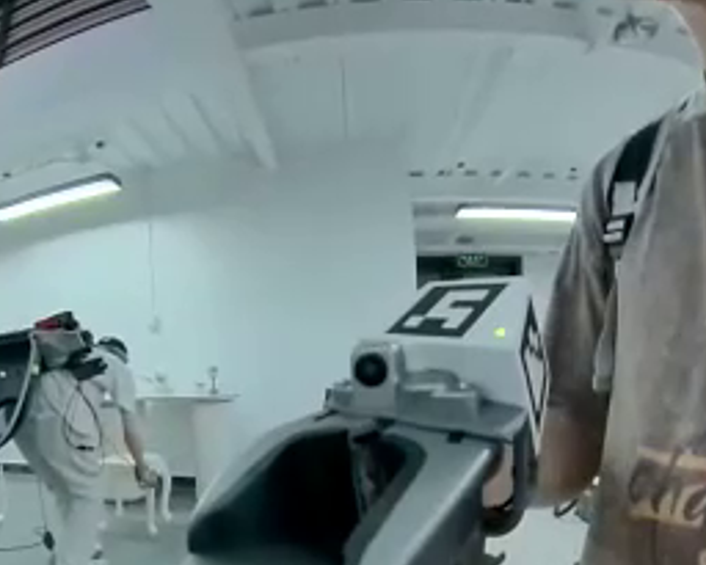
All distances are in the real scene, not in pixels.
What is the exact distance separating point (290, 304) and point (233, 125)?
130.8 centimetres

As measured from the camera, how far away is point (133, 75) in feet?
7.117

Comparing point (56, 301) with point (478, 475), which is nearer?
point (478, 475)

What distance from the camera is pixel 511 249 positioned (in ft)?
16.515

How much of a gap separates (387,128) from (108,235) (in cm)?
225.6

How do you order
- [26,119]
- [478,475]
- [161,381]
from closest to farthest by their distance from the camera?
1. [478,475]
2. [26,119]
3. [161,381]

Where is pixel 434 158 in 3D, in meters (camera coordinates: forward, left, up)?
(3.594, -0.666, 1.004)

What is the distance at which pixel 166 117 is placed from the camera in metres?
2.599

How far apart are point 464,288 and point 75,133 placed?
311.6 centimetres

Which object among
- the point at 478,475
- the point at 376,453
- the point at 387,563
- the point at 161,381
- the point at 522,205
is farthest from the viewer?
the point at 522,205

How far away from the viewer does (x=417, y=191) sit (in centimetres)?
393.3

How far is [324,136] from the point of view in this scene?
3.186 meters

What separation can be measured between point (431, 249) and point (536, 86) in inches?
93.21

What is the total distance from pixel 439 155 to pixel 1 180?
3.513 meters

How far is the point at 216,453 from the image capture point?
231.3 centimetres

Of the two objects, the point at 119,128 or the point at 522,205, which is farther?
the point at 522,205

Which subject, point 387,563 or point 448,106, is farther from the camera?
point 448,106

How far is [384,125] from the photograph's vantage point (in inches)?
122.02

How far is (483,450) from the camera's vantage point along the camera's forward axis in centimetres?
16.7

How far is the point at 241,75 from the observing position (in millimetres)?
2059

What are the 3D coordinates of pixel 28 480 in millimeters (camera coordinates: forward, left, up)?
(2391, 2590, -1498)

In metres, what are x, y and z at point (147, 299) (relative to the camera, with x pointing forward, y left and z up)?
(2.940, 1.534, -0.062)

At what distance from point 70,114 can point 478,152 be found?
2.930 m
